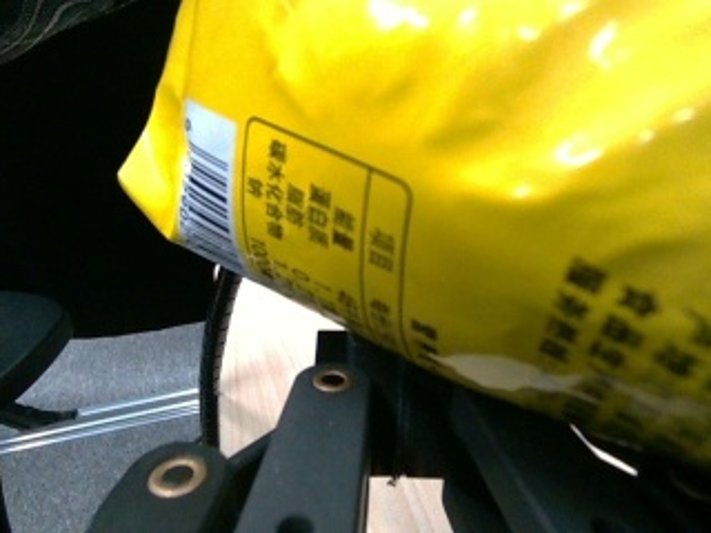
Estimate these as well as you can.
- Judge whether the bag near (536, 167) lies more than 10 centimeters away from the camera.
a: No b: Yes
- a
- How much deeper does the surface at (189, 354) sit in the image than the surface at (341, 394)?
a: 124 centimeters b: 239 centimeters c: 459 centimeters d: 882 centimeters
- a
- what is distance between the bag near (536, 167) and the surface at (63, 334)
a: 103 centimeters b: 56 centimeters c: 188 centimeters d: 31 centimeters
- d
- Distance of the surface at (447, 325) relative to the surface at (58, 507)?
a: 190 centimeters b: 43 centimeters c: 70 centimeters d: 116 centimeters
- d
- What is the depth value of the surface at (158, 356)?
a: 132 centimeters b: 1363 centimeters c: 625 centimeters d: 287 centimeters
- a
